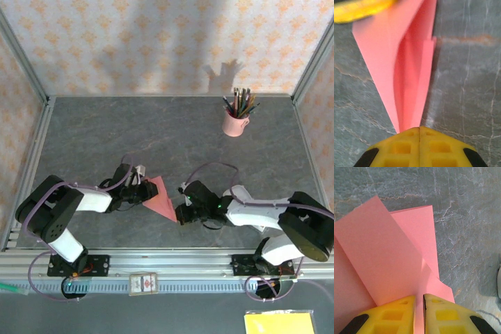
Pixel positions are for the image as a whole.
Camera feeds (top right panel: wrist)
I need the depth offset of the layered paper at (408, 70) relative to the spot at (496, 91), please. Tell me briefly. Answer: The layered paper at (408, 70) is farther from the camera than the spot at (496, 91) by 3cm.
Is the spot at (384, 89) at a shallower depth than the spot at (423, 20)? True or false? Answer: False.
How far away from the viewer does the spot at (355, 20) sit? Tell me briefly. Answer: The spot at (355, 20) has a depth from the camera of 14cm.
Is the spot at (392, 139) nearer than 3.1cm to the camera or not? True or false? Answer: False.
